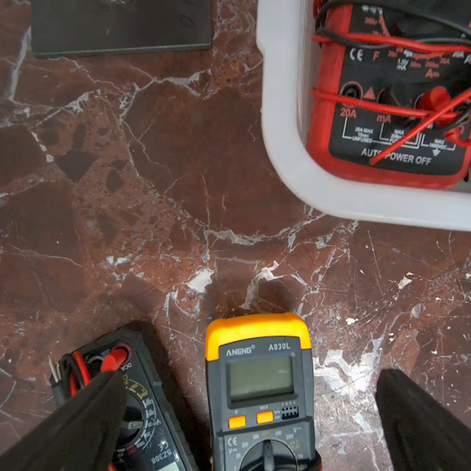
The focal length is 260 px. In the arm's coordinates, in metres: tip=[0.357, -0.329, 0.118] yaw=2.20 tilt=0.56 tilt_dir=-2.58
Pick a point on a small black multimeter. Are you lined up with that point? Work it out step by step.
Small black multimeter: pixel (258, 347)
Where the gripper would land: (245, 331)
Offset right in the image ≈ 0.008 m
Offset up in the image ≈ -0.009 m
Image right, in the arm's axes = (cos(yaw), sin(yaw)) = (cos(2.20), sin(2.20)) = (-0.589, 0.808)
Image up, in the arm's axes = (-sin(yaw), cos(yaw)) = (-0.808, -0.589)
Move = offset right × image right + offset up × image up = 0.008 × (-0.589, 0.808) + (-0.009) × (-0.808, -0.589) = (0.003, 0.012) m
Goal = tip + move = (0.357, -0.329) + (0.003, 0.012) = (0.360, -0.317) m
Length of the move = √(0.003² + 0.012²) = 0.012 m
Lined up (within 0.02 m)? 0.012 < 0.02, so yes
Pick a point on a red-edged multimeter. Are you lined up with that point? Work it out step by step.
Red-edged multimeter: pixel (389, 75)
Where the gripper would land: (245, 331)
Offset right in the image ≈ 0.071 m
Offset up in the image ≈ 0.126 m
Image right, in the arm's axes = (cos(yaw), sin(yaw)) = (cos(2.20), sin(2.20)) = (-0.589, 0.808)
Image up, in the arm's axes = (-sin(yaw), cos(yaw)) = (-0.808, -0.589)
Move = offset right × image right + offset up × image up = 0.071 × (-0.589, 0.808) + 0.126 × (-0.808, -0.589) = (-0.144, -0.017) m
Goal = tip + move = (0.357, -0.329) + (-0.144, -0.017) = (0.213, -0.346) m
Length of the move = √((-0.144)² + (-0.017)²) = 0.145 m
Lined up (within 0.02 m)? 0.145 ≥ 0.02, so no
